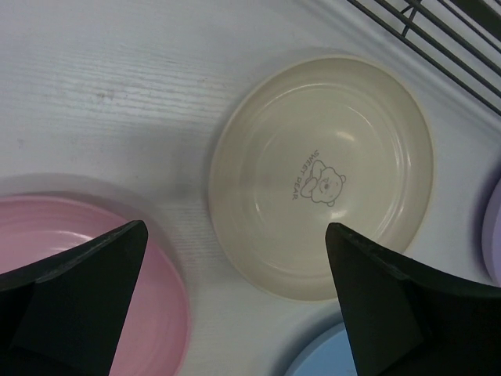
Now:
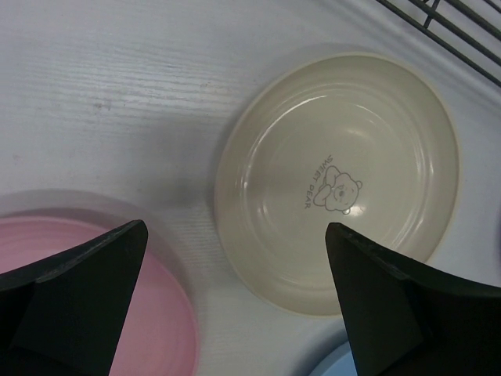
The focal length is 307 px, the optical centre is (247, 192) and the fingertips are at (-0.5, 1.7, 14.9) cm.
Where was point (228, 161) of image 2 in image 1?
[222, 153]
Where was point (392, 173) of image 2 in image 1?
[373, 169]
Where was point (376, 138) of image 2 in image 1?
[358, 135]
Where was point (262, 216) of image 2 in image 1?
[253, 207]
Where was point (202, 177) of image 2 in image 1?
[197, 167]
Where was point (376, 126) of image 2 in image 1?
[359, 124]
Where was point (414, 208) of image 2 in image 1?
[393, 202]
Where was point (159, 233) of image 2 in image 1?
[154, 218]
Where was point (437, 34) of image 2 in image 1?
[414, 42]
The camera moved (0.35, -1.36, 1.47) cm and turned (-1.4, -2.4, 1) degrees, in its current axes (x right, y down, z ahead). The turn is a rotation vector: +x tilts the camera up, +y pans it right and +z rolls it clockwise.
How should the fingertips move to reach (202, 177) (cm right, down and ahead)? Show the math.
Match in image 1: (197, 167)
Lens distortion: small
Corrected for the turn = (197, 167) rotated by (1.4, 2.4, -1) degrees = (210, 160)
Parallax in y = 160 - 177 = -17 px
Pixels from centre = 160 - 192 = -32 px
Depth = (focal length · move down - pixels from centre · move ahead) / parallax = (307 · (-1.36) - (-32) · 1.47) / (-17) = (-417.52 - (-47.04)) / (-17) = -370.48 / (-17) = 21.8 cm
Right of the camera = (x - centre x) · depth / focal length = (202 - 247) · 21.8 / 307 = -3.2 cm
Down from the camera = (y - centre y) · depth / focal length = (177 - 192) · 21.8 / 307 = -1.1 cm
From the fingertips = (right, down, depth) - fingertips = (-3.2, -1.1, 21.8) - (-0.5, 1.7, 14.9) = (-2.7, -2.8, 6.9) cm
Between the fingers? no
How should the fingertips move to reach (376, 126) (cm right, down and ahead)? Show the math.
Match in image 1: (359, 124)
Lens distortion: small
Corrected for the turn = (359, 124) rotated by (1.4, 2.4, -1) degrees = (373, 113)
Parallax in y = 113 - 126 = -13 px
Pixels from centre = 113 - 192 = -79 px
Depth = (focal length · move down - pixels from centre · move ahead) / parallax = (307 · (-1.36) - (-79) · 1.47) / (-13) = (-417.52 - (-116.13)) / (-13) = -301.39 / (-13) = 23.2 cm
Right of the camera ≈ 9.9 cm
Down from the camera ≈ -5.1 cm
From the fingertips = (right, down, depth) - fingertips = (9.9, -5.1, 23.2) - (-0.5, 1.7, 14.9) = (10.4, -6.8, 8.3) cm
Between the fingers? no
